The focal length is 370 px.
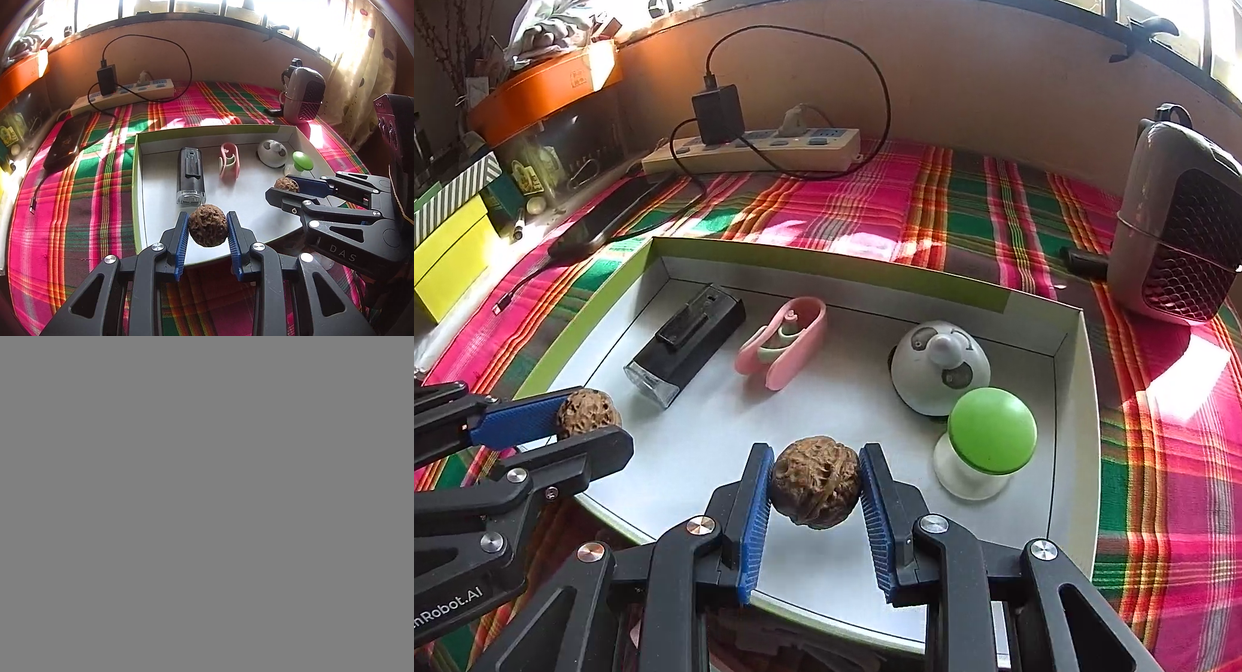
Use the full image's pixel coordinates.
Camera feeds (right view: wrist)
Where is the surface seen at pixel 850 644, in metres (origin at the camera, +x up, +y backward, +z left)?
(-0.098, -0.087, -0.009)

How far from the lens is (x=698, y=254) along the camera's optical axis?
20.3cm

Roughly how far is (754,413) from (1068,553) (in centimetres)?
14.0

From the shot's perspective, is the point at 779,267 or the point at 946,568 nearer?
the point at 946,568

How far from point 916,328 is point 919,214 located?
14.5cm

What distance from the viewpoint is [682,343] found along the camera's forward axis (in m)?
0.161

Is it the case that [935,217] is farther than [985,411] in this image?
Yes

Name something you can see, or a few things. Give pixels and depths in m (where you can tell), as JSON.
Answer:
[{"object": "black charger", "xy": [719, 114], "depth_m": 0.336}, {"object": "small heater", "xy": [1183, 225]}, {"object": "green-capped knob", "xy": [991, 435], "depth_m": 0.111}, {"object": "white round gadget", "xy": [937, 363], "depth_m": 0.146}, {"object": "black flashlight", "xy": [690, 342], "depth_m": 0.165}, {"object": "brown walnut", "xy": [588, 411], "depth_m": 0.112}]

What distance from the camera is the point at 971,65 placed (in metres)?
0.301

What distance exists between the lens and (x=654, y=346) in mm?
160

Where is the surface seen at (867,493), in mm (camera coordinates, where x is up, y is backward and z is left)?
(-45, -99, -12)

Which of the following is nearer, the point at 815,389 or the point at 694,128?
the point at 815,389

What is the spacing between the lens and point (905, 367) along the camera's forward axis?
0.154m

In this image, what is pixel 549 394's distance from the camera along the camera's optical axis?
11.9cm

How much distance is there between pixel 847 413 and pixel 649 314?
0.445 feet

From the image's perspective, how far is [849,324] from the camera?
7.40 inches

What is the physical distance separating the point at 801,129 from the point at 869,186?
0.122m

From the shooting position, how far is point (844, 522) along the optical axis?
4.86 inches
